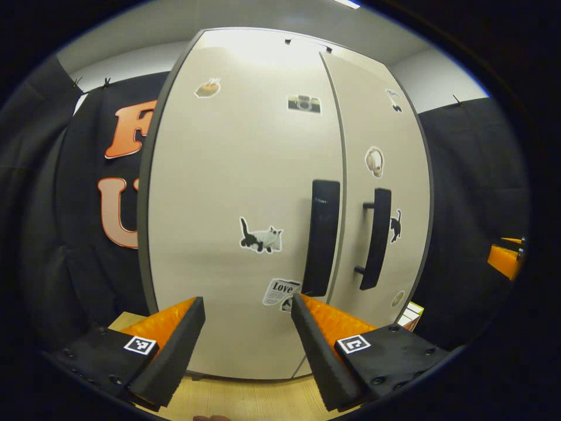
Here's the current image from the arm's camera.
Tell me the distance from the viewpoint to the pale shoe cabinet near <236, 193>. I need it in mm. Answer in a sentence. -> The pale shoe cabinet near <236, 193> sits about 238 millimetres away.
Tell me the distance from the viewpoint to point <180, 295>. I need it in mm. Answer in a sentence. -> Point <180, 295> sits about 221 millimetres away.
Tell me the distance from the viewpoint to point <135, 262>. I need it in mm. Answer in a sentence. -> Point <135, 262> sits about 599 millimetres away.
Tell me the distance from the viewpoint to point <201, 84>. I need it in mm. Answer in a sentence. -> Point <201, 84> sits about 225 millimetres away.
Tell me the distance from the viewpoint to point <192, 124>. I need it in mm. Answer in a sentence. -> Point <192, 124> sits about 224 millimetres away.
